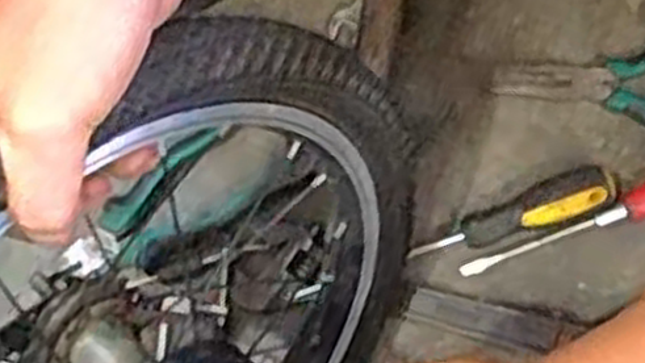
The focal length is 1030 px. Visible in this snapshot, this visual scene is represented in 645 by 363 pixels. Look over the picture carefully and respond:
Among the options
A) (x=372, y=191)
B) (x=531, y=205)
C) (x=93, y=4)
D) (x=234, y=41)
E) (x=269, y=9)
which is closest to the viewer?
(x=93, y=4)

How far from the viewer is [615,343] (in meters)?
0.387

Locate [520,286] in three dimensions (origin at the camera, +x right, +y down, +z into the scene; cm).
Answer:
(13.3, 7.0, 68.6)

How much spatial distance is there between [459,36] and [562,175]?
12.4 centimetres

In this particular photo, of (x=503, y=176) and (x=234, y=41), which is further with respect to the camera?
(x=503, y=176)

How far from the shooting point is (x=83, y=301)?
524 millimetres

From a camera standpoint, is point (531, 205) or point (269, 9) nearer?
point (531, 205)

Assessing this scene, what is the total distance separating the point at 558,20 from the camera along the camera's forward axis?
714mm

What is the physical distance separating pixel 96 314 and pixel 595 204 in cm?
32.3

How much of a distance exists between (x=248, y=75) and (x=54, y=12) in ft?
0.317

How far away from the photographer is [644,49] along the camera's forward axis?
0.707 m

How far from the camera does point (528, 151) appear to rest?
699mm

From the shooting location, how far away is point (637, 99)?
697 mm

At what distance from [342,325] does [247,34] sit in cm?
25.5

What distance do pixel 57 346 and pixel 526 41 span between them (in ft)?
1.245

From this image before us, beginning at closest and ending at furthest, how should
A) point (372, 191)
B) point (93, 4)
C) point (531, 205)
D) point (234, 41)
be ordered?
point (93, 4) < point (234, 41) < point (372, 191) < point (531, 205)

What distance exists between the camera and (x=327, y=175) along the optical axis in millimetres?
557

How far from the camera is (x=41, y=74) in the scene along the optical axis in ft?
1.148

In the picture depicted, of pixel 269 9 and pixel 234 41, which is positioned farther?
pixel 269 9

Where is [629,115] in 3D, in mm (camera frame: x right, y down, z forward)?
(213, -46, 698)

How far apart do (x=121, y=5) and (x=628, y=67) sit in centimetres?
42.7

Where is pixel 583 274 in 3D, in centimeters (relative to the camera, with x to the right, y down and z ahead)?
(17.5, 6.2, 68.3)

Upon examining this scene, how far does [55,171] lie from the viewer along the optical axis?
0.357 meters
